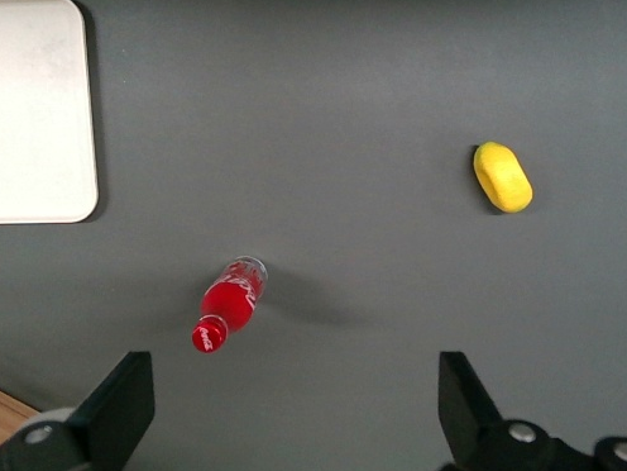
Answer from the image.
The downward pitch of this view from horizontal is 78°.
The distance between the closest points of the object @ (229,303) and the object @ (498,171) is 26.8 cm.
